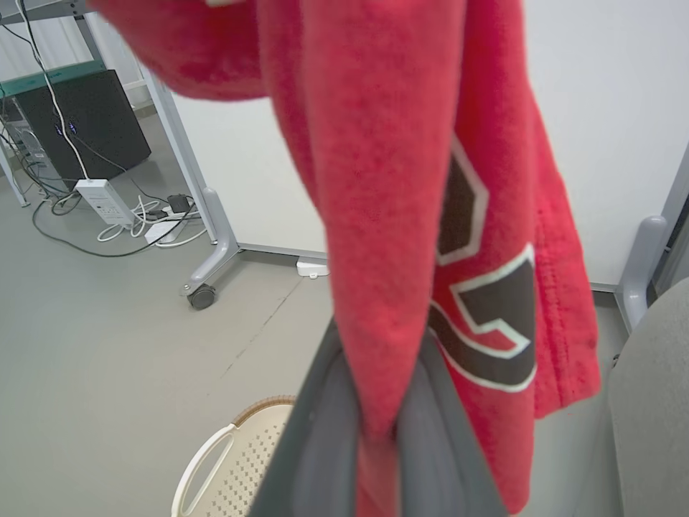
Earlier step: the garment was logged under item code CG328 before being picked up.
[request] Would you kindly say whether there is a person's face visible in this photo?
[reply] No, there isn't one.
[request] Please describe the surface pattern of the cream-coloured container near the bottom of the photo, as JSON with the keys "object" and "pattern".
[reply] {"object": "cream-coloured container", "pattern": "small round holes"}
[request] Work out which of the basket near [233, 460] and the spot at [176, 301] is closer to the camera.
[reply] The basket near [233, 460]
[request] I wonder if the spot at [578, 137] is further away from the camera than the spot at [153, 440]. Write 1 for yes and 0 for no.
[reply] 0
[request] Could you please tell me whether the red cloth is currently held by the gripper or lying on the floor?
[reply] The red cloth is held in the gripper and hanging in front of the camera.
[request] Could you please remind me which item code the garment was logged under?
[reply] The garment was logged under item code CG328.
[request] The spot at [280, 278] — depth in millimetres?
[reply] About 959 millimetres
